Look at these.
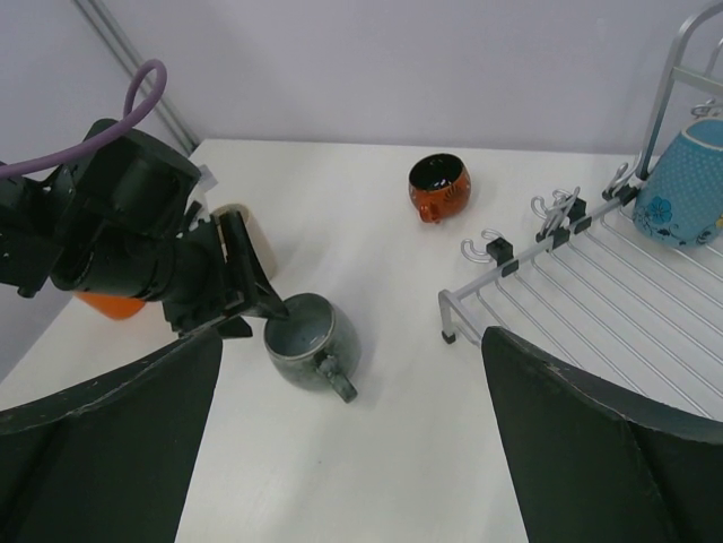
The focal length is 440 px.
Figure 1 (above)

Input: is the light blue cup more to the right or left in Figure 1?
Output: right
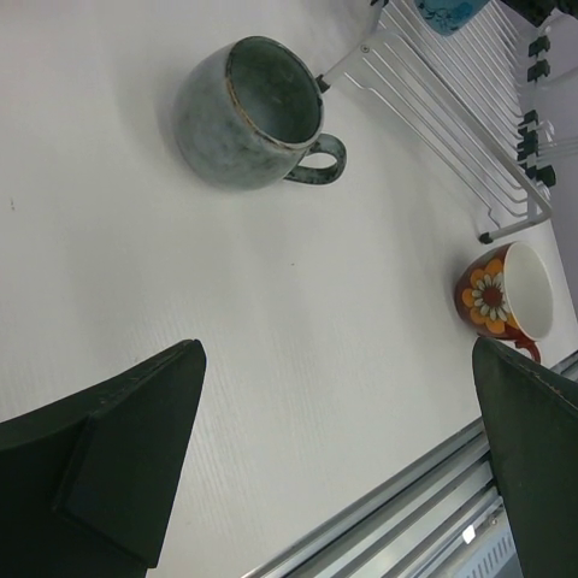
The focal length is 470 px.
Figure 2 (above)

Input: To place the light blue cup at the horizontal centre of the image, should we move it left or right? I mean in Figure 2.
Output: left
